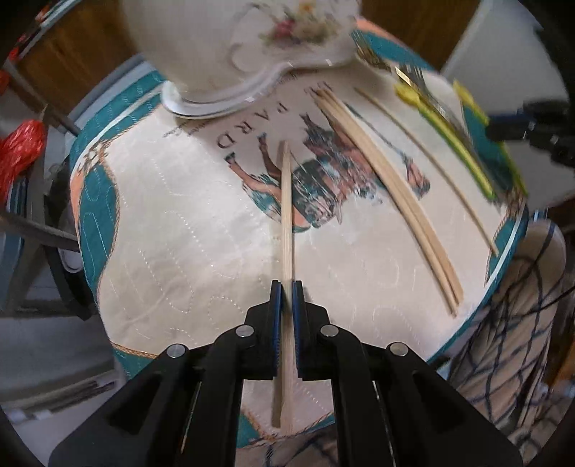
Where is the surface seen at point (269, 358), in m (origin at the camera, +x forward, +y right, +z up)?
(0.068, -0.005, -0.042)

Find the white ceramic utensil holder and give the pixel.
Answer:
(252, 40)

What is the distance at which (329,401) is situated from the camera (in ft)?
0.37

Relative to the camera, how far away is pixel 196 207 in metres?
0.14

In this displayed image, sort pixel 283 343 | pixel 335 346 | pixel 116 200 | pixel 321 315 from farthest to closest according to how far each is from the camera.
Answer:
pixel 116 200 > pixel 283 343 > pixel 321 315 > pixel 335 346

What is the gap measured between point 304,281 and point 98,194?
7.27 inches

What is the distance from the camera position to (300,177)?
14.0 centimetres

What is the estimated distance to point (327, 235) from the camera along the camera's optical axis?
132 millimetres

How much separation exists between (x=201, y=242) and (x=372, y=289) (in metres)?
0.11

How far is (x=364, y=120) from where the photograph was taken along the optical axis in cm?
14.9

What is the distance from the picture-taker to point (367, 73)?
16.2cm

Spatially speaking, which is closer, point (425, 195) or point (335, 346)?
point (335, 346)

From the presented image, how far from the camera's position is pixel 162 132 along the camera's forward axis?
148mm

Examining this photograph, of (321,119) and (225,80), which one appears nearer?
(225,80)

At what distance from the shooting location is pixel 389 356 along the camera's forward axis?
62 mm

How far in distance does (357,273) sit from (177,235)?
117mm

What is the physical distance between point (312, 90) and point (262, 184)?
97 mm

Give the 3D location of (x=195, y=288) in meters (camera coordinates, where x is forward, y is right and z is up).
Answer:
(0.127, -0.055, -0.032)

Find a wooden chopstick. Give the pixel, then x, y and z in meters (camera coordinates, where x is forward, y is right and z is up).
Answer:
(286, 201), at (0.136, 0.001, 0.021)
